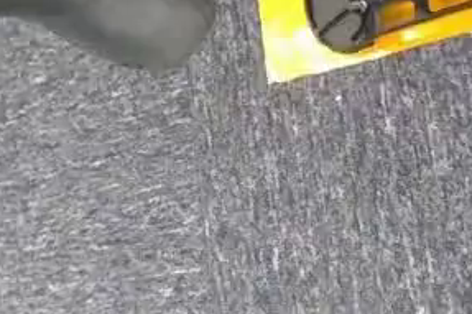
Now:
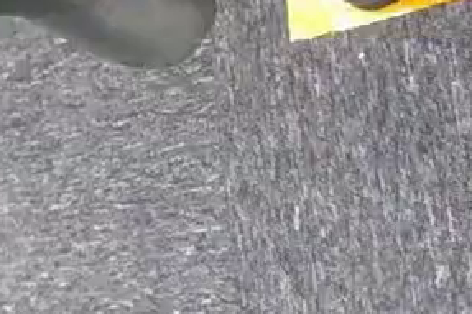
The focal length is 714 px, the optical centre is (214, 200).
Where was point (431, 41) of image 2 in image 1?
[407, 85]
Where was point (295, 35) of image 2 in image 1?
[272, 77]
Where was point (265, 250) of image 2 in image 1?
[244, 292]
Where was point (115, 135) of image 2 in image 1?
[92, 176]
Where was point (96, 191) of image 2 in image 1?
[72, 232]
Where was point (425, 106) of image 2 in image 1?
[401, 147]
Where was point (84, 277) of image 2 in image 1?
out of view
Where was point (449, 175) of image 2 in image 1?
[428, 216]
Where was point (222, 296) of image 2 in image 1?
out of view
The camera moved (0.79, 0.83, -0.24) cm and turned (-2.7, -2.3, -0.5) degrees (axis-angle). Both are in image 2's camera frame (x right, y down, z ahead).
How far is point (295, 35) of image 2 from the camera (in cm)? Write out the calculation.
Match in image 1: (272, 77)
Lens distortion: small
With the camera's turn undone = (272, 77) rotated by (2.7, 2.3, 0.5) degrees = (303, 42)
Parallax in x = 303 - 295 = 8 px, too small to triangulate
Depth ≈ 68.3 cm
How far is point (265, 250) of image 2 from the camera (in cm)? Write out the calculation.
Match in image 1: (244, 292)
Lens distortion: small
With the camera's turn undone = (244, 292) rotated by (2.7, 2.3, 0.5) degrees = (272, 259)
Parallax in y = 259 - 250 = 9 px, too small to triangulate
Depth ≈ 70.1 cm
